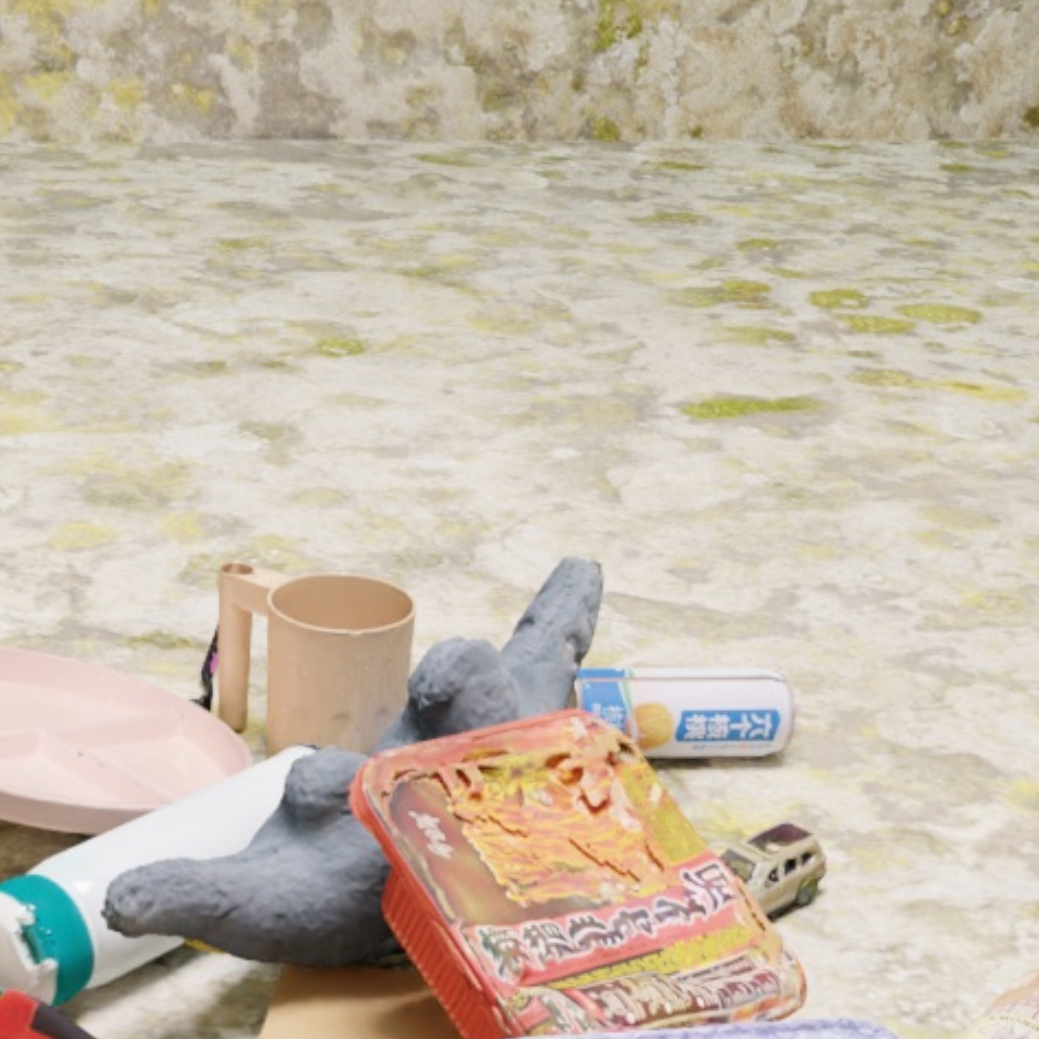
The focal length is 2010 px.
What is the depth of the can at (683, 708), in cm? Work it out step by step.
Endpoints: (575, 704), (793, 707)
Real size ≈ 13.0 cm
Size in the image = √((793 - 575)² + (707 - 704)²) = 218 px
Distance from the camera = focal length × real size / size in the image = 2010 × 13.0 / 218 = 119.9 cm
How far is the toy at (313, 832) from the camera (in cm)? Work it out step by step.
Endpoints: (110, 928), (601, 570)
Real size ≈ 29.7 cm
Size in the image = √((601 - 110)² + (928 - 570)²) = 608 px
Distance from the camera = focal length × real size / size in the image = 2010 × 29.7 / 608 = 98.2 cm
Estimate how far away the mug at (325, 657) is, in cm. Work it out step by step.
Endpoints: (216, 657), (412, 657)
Real size ≈ 11.2 cm
Size in the image = 412 - 216 = 196 px
Distance from the camera = focal length × real size / size in the image = 2010 × 11.2 / 196 = 114.9 cm
